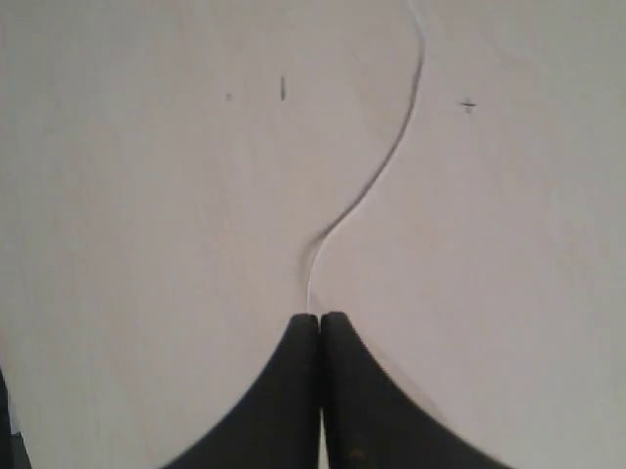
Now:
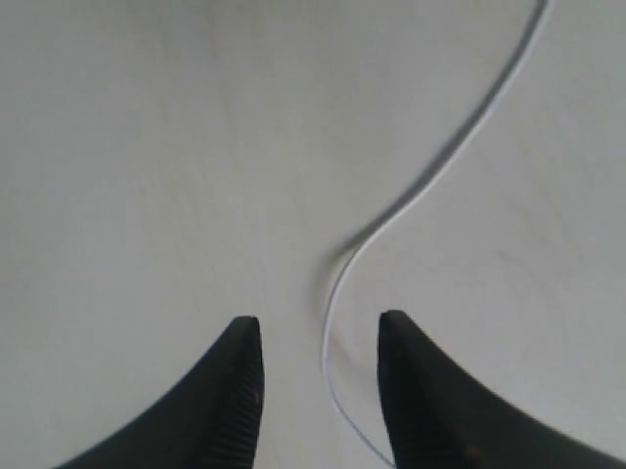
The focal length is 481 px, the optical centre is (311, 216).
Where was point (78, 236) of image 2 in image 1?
[152, 240]
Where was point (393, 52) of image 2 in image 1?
[349, 137]
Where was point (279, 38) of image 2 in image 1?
[289, 127]
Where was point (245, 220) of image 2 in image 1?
[263, 227]
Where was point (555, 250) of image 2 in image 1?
[433, 242]
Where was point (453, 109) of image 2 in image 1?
[380, 167]
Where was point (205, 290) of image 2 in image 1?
[235, 272]
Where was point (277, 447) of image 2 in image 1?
hidden
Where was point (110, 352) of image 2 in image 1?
[163, 319]
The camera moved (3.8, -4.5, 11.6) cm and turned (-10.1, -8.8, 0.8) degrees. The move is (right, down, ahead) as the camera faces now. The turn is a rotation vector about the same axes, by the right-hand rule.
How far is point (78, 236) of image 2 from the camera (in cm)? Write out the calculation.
In image 1: (152, 240)
Lens distortion: small
Without the rotation = (152, 240) rotated by (10.1, 8.8, -0.8) degrees = (230, 157)
Shift in x = 230 - 78 = 152 px
Pixels from centre = 230 - 311 = -81 px
Depth = (focal length * move right - pixels from centre * move ahead) / shift = (481 * 3.8 - (-81) * 11.6) / 152 = (1827.8 - (-939.6)) / 152 = 2767.4 / 152 = 18.2 cm
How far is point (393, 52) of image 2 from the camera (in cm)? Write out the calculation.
In image 1: (349, 137)
Lens distortion: small
Without the rotation = (349, 137) rotated by (10.1, 8.8, -0.8) degrees = (427, 42)
Shift in x = 427 - 393 = 34 px
Pixels from centre = 427 - 311 = 116 px
Depth = (focal length * move right - pixels from centre * move ahead) / shift = (481 * 3.8 - 116 * 11.6) / 34 = (1827.8 - 1345.6) / 34 = 482.2 / 34 = 14.2 cm
